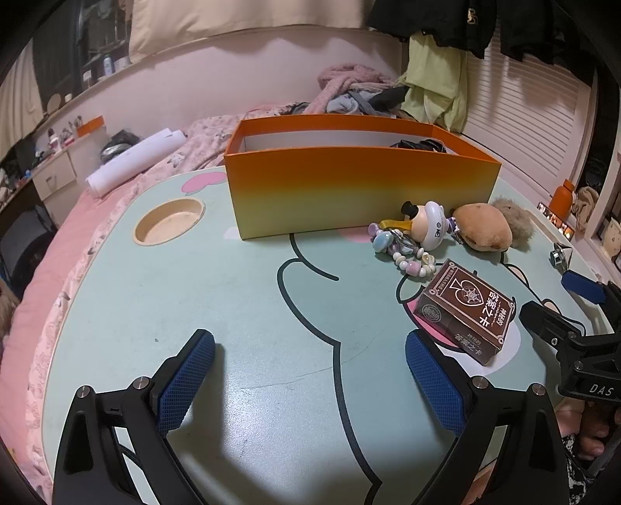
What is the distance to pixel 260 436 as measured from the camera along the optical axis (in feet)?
0.271

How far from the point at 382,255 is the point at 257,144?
177 millimetres

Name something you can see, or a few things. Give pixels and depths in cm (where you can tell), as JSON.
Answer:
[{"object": "white figurine", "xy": [427, 225], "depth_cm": 15.1}, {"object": "pale green cartoon table", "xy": [233, 295], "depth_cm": 13.9}, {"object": "bead chain", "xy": [404, 252]}, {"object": "tan plush", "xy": [483, 231], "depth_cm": 15.0}, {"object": "brown card box", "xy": [466, 311], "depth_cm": 10.4}, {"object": "grey fluffy scrunchie", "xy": [514, 219]}]

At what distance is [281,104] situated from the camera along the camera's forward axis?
111.9 cm

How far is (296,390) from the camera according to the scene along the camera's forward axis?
0.100 meters

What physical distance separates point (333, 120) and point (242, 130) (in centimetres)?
10.0

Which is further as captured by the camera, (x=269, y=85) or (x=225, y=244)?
(x=269, y=85)

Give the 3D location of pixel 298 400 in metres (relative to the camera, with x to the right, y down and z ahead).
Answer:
(-0.005, 0.062, 0.096)

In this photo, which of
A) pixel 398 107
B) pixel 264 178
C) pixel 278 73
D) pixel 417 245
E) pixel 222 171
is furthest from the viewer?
pixel 278 73

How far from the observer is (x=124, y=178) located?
2.498 ft

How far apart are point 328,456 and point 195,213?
0.228 meters

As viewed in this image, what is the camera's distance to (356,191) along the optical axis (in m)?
0.158

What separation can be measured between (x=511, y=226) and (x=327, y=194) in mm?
177

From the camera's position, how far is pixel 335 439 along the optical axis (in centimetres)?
8.2

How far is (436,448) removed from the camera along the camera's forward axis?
0.073 m

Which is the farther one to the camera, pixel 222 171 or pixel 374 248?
pixel 222 171

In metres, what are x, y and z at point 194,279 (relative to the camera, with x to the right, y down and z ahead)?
(-0.078, 0.010, 0.148)

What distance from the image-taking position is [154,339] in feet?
0.376
